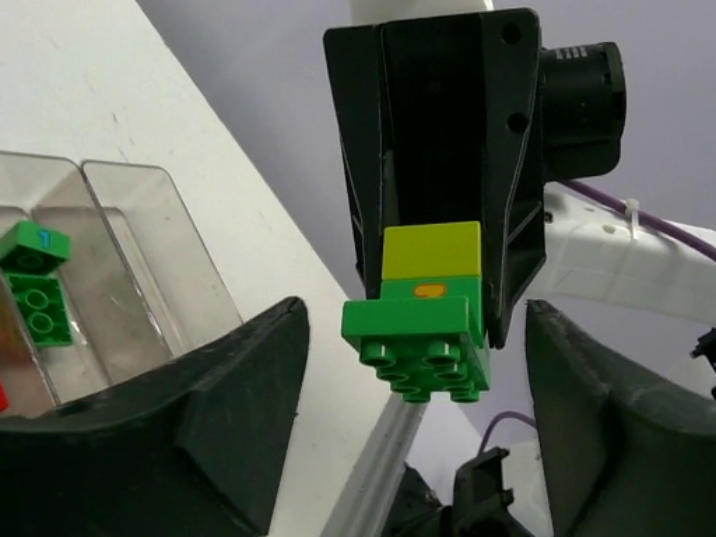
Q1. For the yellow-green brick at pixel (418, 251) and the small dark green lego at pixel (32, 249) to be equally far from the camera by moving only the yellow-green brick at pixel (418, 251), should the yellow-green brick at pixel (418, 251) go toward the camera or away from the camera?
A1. away from the camera

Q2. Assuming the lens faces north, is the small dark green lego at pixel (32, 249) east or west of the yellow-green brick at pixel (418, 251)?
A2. west

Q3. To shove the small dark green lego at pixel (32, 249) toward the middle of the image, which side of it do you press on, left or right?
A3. left

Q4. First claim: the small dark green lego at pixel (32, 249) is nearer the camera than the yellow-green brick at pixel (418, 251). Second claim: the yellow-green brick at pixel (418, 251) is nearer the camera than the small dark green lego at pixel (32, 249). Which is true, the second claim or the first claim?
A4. the second claim

